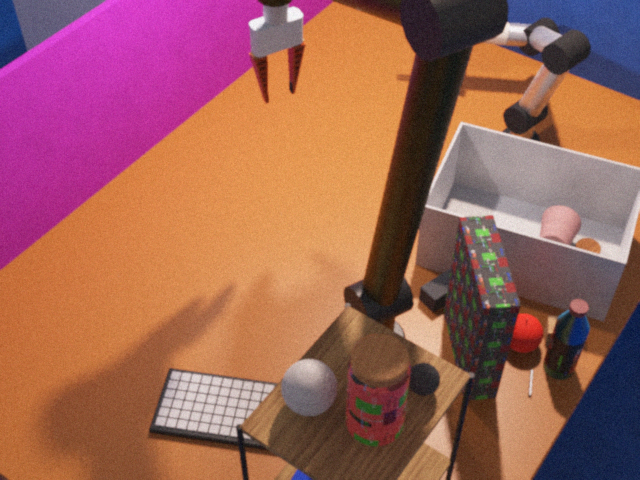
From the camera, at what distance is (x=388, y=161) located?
2.034 m

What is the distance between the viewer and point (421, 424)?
1080 mm

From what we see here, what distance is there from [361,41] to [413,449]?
149.0 centimetres

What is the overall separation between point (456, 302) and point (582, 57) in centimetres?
57.9

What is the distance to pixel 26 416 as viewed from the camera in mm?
1593

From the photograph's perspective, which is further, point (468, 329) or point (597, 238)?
point (597, 238)

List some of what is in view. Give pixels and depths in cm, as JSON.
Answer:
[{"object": "ball", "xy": [309, 387], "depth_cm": 104.3}]

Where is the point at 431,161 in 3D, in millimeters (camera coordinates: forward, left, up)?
(1225, -151, 106)

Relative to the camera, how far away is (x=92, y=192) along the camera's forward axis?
6.416 ft

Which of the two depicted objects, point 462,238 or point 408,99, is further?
point 462,238

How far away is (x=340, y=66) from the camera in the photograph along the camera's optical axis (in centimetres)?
226.9

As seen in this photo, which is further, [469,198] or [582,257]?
[469,198]

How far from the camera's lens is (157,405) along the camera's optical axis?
1592 millimetres

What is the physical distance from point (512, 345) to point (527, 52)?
789 millimetres

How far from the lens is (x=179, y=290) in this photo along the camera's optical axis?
1.784 meters

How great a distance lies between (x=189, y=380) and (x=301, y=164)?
61.5cm

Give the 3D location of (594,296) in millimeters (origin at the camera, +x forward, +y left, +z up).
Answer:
(1694, -514, -106)

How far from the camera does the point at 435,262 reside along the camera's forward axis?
180.1cm
